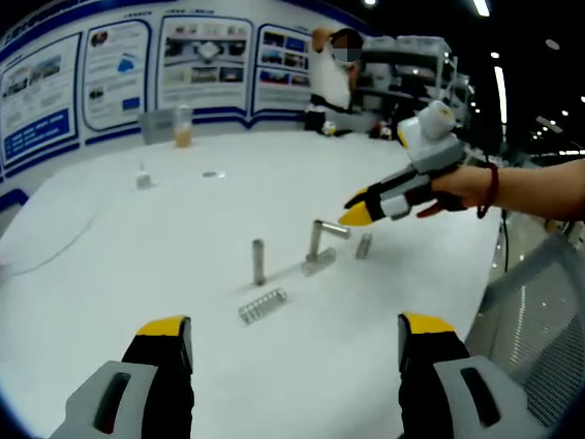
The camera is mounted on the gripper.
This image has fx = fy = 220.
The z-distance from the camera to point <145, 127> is 118.7cm.
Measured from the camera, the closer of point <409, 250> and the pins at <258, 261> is the pins at <258, 261>.
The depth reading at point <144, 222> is 32.0cm.
